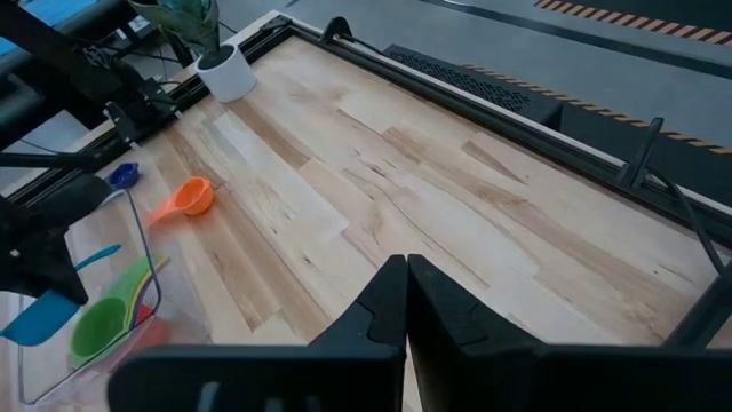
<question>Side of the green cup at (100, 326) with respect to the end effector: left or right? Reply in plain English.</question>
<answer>Relative to the end effector, the green cup at (100, 326) falls on the left.</answer>
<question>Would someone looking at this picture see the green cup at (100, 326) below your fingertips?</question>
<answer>Yes.</answer>
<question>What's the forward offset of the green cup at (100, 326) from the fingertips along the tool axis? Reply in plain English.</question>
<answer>To be level with the green cup at (100, 326), the gripper must still advance 24.2 cm.</answer>
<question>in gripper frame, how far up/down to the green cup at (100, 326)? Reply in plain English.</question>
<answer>The up/down move of the end effector in its own frame that lines it up with the green cup at (100, 326) is 21.1 cm down.</answer>
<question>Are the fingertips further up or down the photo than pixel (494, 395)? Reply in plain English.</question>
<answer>In the photo, the fingertips appear further up.</answer>
